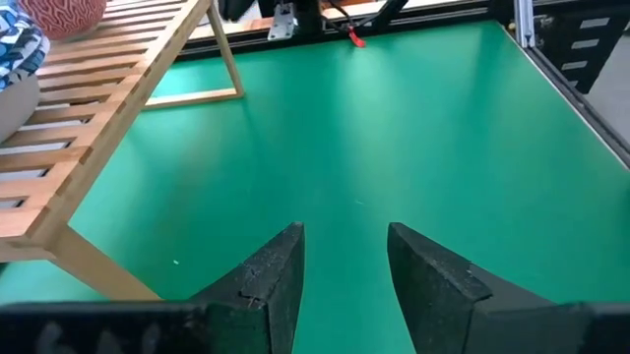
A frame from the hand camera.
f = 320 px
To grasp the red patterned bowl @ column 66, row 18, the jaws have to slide left.
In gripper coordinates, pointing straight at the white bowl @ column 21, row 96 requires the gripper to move up.
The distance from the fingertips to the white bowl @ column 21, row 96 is 25.1 centimeters.
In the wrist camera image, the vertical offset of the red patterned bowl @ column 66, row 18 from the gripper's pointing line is 10.2 centimeters up.
